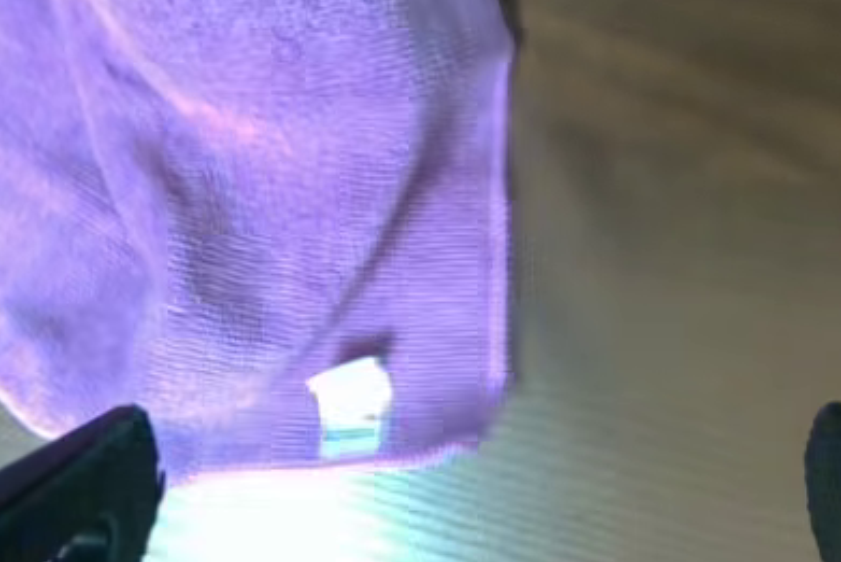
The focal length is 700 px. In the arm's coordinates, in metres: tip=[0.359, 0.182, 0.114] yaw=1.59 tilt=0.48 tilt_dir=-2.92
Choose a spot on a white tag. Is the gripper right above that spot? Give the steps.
White tag: pixel (351, 390)
Going straight down, the gripper lands at: (515, 335)
Error right in the picture ≈ -0.052 m
Error up in the picture ≈ -0.018 m
Picture right, in the arm's axes = (cos(yaw), sin(yaw)) = (cos(1.59), sin(1.59)) = (-0.019, 1.000)
Picture up, in the arm's axes = (-sin(yaw), cos(yaw)) = (-1.000, -0.019)
Move = error right × picture right + error up × picture up = -0.052 × (-0.019, 1.000) + (-0.018) × (-1.000, -0.019) = (0.019, -0.052) m
New position = tip + move = (0.359, 0.182) + (0.019, -0.052) = (0.378, 0.130) m
Distance to move = √(0.019² + (-0.052)²) = 0.055 m
Lined up (within 0.02 m)? 0.055 ≥ 0.02, so no
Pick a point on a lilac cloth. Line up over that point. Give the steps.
Lilac cloth: pixel (149, 136)
Going straight down, the gripper lands at: (515, 335)
Error right in the picture ≈ -0.107 m
Error up in the picture ≈ 0.060 m
Picture right, in the arm's axes = (cos(yaw), sin(yaw)) = (cos(1.59), sin(1.59)) = (-0.019, 1.000)
Picture up, in the arm's axes = (-sin(yaw), cos(yaw)) = (-1.000, -0.019)
Move = error right × picture right + error up × picture up = -0.107 × (-0.019, 1.000) + 0.060 × (-1.000, -0.019) = (-0.058, -0.108) m
New position = tip + move = (0.359, 0.182) + (-0.058, -0.108) = (0.301, 0.074) m
Distance to move = √((-0.058)² + (-0.108)²) = 0.123 m
Already lined up (within 0.02 m)? 0.123 ≥ 0.02, so no
